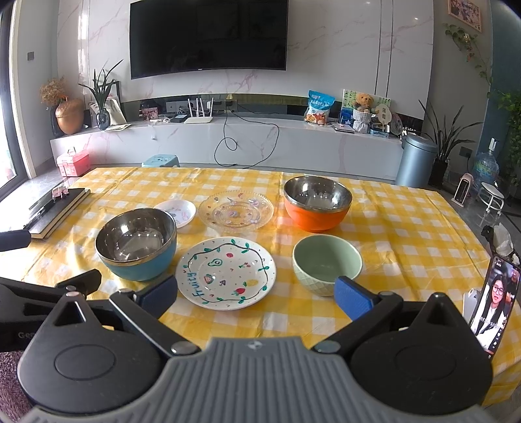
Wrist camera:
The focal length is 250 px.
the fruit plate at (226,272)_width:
145 mm.
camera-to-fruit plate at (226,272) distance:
350 mm.
